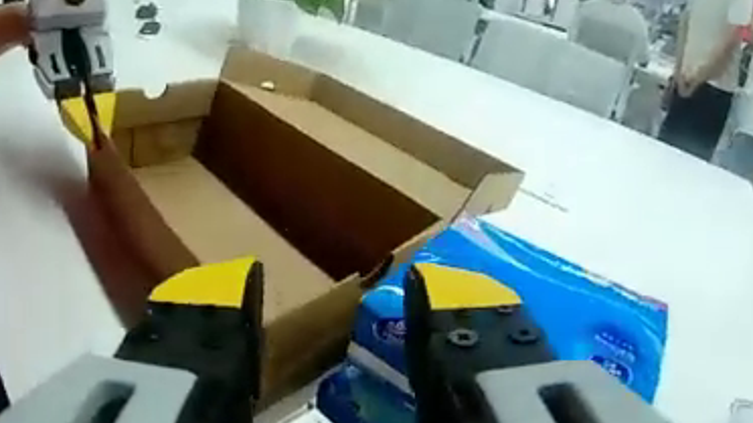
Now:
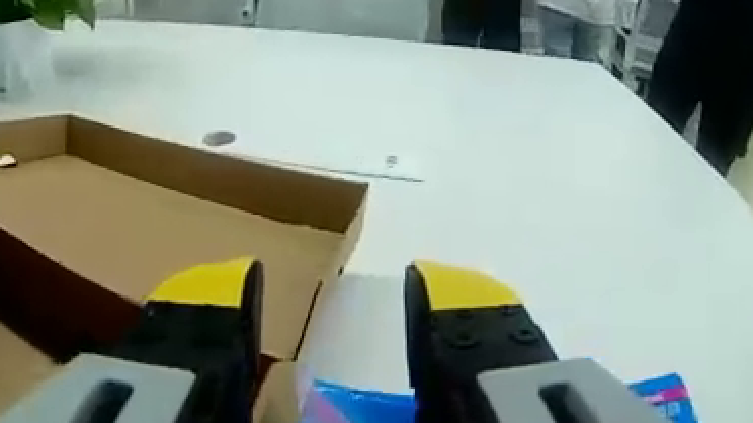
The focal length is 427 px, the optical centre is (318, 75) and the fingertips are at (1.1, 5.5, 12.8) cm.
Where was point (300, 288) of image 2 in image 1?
[445, 211]
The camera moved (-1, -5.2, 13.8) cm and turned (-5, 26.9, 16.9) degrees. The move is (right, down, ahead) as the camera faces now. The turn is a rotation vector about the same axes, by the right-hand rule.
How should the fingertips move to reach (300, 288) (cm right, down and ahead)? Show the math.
Same point in image 1: (445, 211)
Lens distortion: too large to triangulate
Depth by eye ≈ 21.1 cm
Right of the camera ≈ -1.0 cm
Down from the camera ≈ 11.6 cm
From the fingertips = (right, down, depth) − fingertips = (-1.0, 11.6, 21.1) − (1.1, 5.5, 12.8) = (-2.1, 6.1, 8.3) cm
Between the fingers? no
